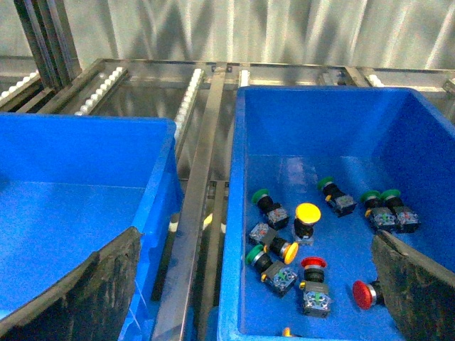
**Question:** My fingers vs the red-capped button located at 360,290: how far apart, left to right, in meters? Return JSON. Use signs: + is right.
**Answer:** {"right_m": 0.175}

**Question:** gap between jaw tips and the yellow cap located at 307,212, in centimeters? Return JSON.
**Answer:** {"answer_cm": 39.5}

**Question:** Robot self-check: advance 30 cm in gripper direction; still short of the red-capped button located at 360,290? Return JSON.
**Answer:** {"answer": false}

